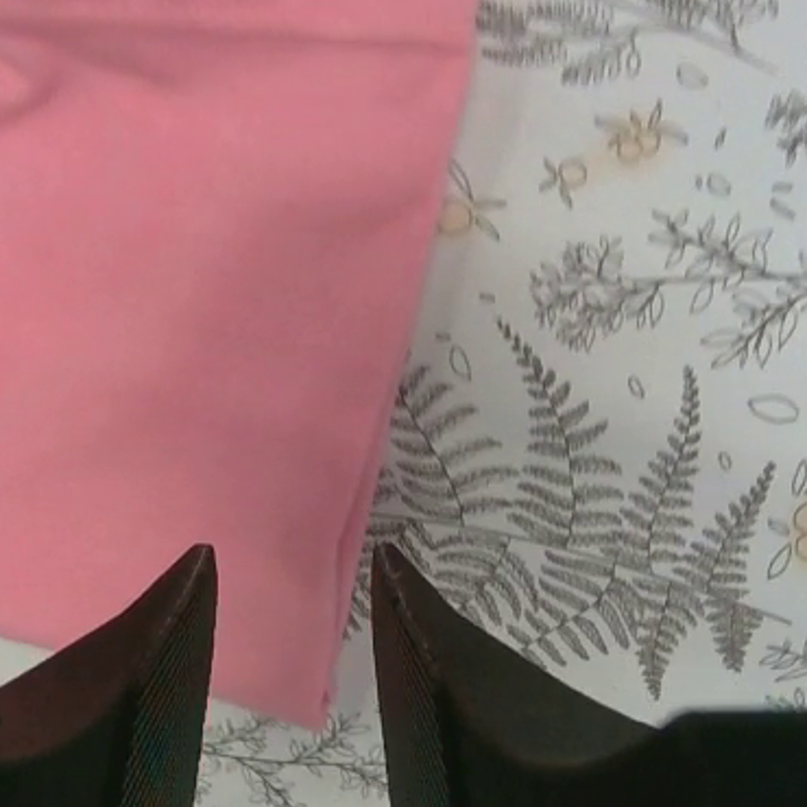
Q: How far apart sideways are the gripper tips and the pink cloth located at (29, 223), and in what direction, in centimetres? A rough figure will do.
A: left 7
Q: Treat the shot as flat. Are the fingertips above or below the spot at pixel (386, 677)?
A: above
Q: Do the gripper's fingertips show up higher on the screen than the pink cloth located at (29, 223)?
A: no
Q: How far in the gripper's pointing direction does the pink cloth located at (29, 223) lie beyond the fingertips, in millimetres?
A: 99
